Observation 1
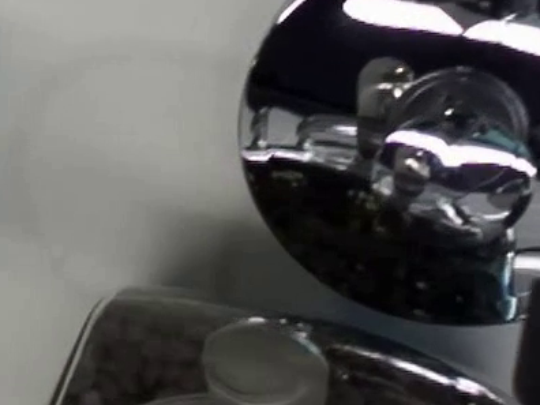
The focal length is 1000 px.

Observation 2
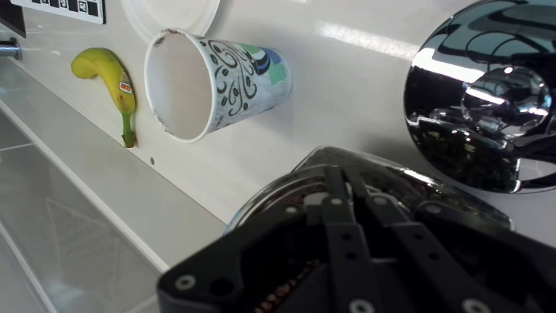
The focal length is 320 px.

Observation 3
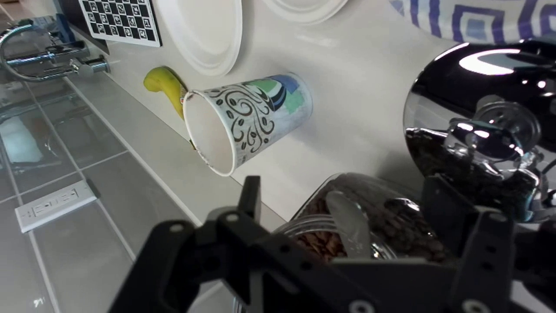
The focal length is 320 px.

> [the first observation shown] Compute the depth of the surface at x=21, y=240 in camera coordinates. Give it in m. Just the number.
0.376
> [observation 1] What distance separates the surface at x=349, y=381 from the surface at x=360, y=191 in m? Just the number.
0.062
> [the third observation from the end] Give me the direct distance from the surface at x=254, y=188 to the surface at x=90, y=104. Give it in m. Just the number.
0.065
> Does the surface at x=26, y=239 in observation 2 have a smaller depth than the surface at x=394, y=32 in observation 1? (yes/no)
no
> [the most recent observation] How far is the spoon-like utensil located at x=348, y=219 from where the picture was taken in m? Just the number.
0.189
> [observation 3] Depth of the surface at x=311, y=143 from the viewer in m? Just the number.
0.371
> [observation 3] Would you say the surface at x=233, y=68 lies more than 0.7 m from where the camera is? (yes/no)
no
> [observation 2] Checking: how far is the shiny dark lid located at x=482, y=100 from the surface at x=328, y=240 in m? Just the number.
0.175
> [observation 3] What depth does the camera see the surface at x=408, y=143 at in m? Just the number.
0.255
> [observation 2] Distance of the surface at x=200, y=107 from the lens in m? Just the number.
0.289
